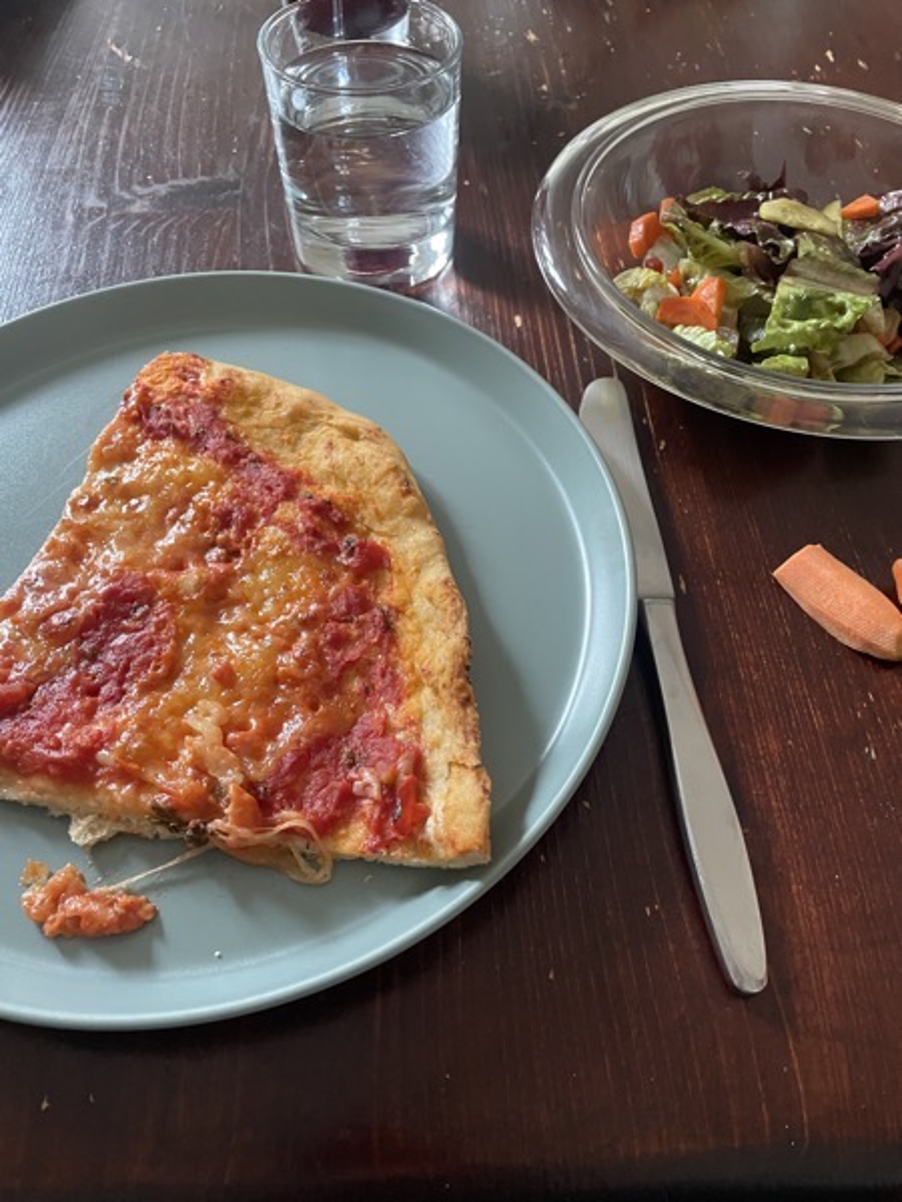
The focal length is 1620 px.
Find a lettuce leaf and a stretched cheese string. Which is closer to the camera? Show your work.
Lettuce leaf: at (810, 317), depth ≈ 60.6 cm
Stretched cheese string: at (273, 838), depth ≈ 48.1 cm
Compare the depths: 48.1 < 60.6
Closer: stretched cheese string
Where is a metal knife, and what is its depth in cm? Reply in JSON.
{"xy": [682, 710], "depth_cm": 51.3}
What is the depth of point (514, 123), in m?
0.748
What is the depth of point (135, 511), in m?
0.556
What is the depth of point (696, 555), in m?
0.568
